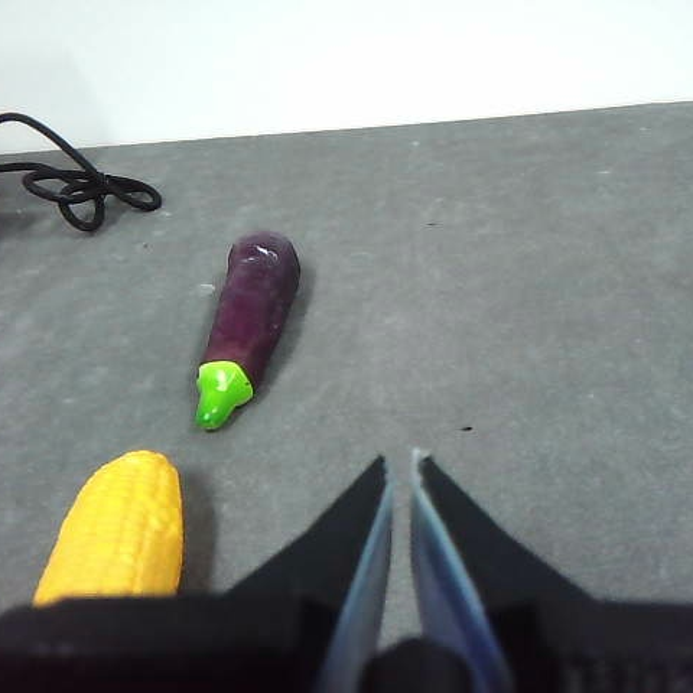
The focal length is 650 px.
Which side of the eggplant needs a block so the corn can't slide sideways into it, left or right, from the camera's view?
[A] right
[B] left

B

When painting this scene from back to front, would the corn be painted after the eggplant?
[A] yes
[B] no

A

If the photo were rotated 90 degrees clockwise, which would be further left: the corn or the eggplant?
[A] the eggplant
[B] the corn

B

Would a hand coming straight in from the left edge of the frame pass the corn's horizontal position before reaching the eggplant's?
[A] yes
[B] no

A

If the camera may only move in a straight line, which of the corn or the eggplant is the longer trip to bump?
[A] the corn
[B] the eggplant

B

If a gradient fades the image to black at its bottom edge, which of the eggplant or the corn would be dimmed more?
[A] the eggplant
[B] the corn

B

